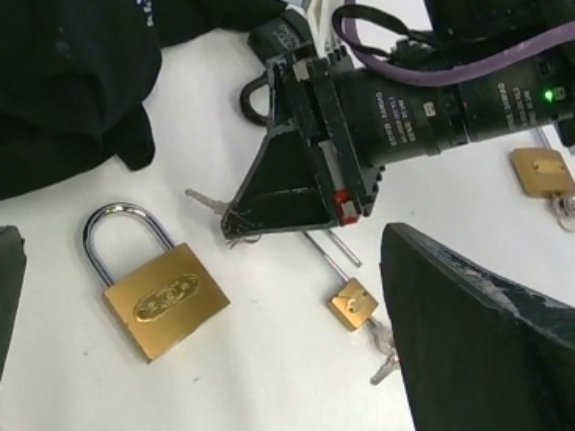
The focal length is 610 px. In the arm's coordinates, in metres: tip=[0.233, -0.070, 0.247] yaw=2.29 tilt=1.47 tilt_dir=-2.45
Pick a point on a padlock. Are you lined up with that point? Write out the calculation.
Padlock: pixel (160, 303)
Spot straight below the gripper: (80, 420)
Offset right in the image ≈ 0.039 m
Offset up in the image ≈ 0.066 m
Image right, in the arm's axes = (cos(yaw), sin(yaw)) = (cos(2.29), sin(2.29)) = (-0.659, 0.752)
Image up, in the arm's axes = (-sin(yaw), cos(yaw)) = (-0.752, -0.659)
Move = offset right × image right + offset up × image up = 0.039 × (-0.659, 0.752) + 0.066 × (-0.752, -0.659) = (-0.075, -0.014) m
Goal = tip + move = (0.233, -0.070) + (-0.075, -0.014) = (0.158, -0.084) m
Distance to move = √((-0.075)² + (-0.014)²) = 0.076 m
Lined up (within 0.02 m)? 0.076 ≥ 0.02, so no
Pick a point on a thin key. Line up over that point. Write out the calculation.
Thin key: pixel (379, 376)
Spot straight below the gripper: (80, 420)
Offset right in the image ≈ 0.195 m
Offset up in the image ≈ 0.036 m
Image right, in the arm's axes = (cos(yaw), sin(yaw)) = (cos(2.29), sin(2.29)) = (-0.659, 0.752)
Image up, in the arm's axes = (-sin(yaw), cos(yaw)) = (-0.752, -0.659)
Move = offset right × image right + offset up × image up = 0.195 × (-0.659, 0.752) + 0.036 × (-0.752, -0.659) = (-0.156, 0.123) m
Goal = tip + move = (0.233, -0.070) + (-0.156, 0.123) = (0.077, 0.053) m
Distance to move = √((-0.156)² + 0.123²) = 0.199 m
Lined up before the move (within 0.02 m)? 0.199 ≥ 0.02, so no
